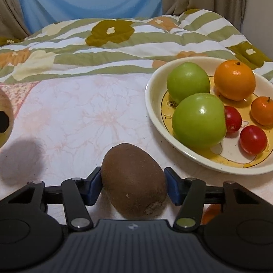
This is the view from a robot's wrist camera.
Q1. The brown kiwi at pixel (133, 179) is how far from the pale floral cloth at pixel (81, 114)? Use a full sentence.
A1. Measured in 3D, the distance from the pale floral cloth at pixel (81, 114) to the brown kiwi at pixel (133, 179) is 14.7 cm.

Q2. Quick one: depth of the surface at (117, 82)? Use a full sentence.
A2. Relative to the camera, the surface at (117, 82) sits at a depth of 26.9 cm.

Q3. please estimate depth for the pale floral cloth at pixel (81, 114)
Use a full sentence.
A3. Along the camera's viewing axis, the pale floral cloth at pixel (81, 114) is 23.0 cm out.

